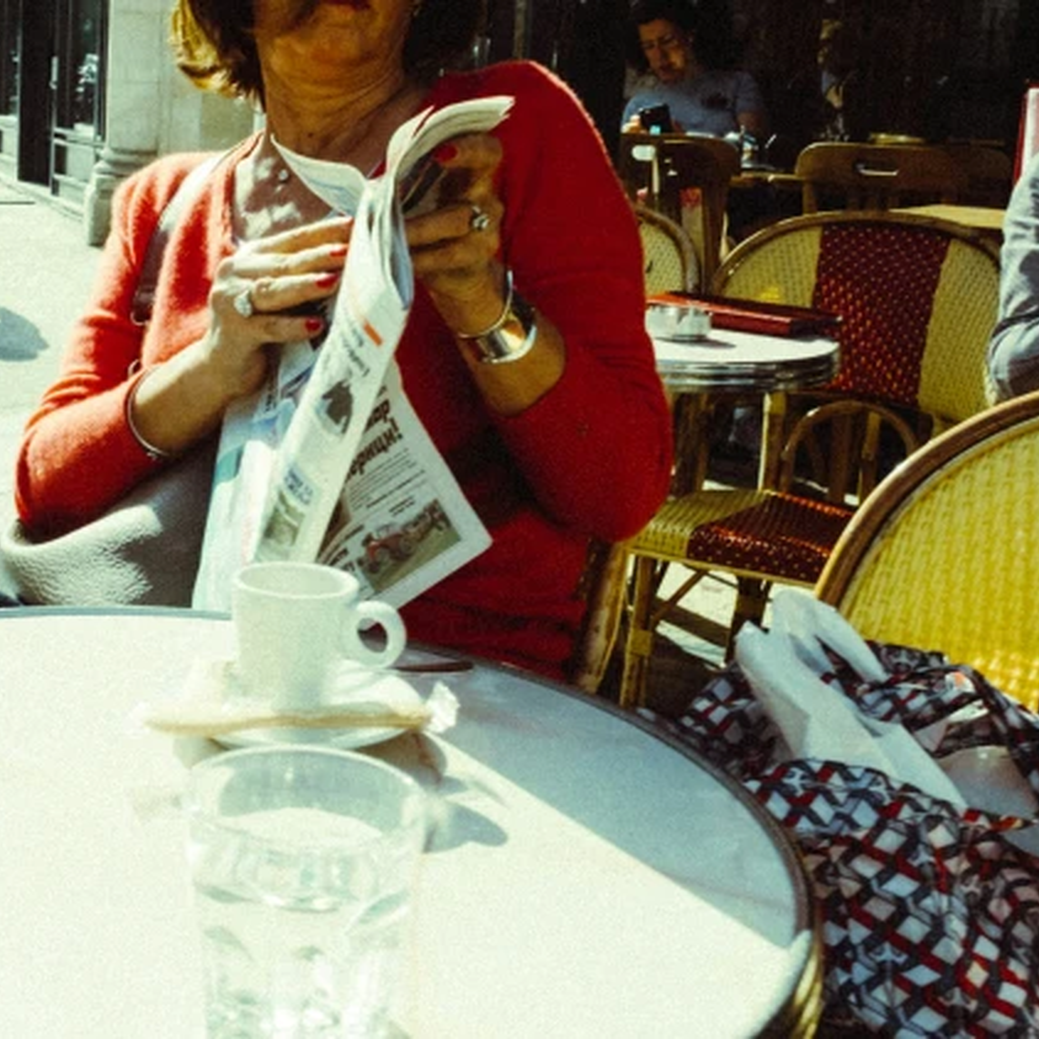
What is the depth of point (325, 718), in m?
1.257
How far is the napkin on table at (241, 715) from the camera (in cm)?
121.5
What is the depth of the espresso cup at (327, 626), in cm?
120.3
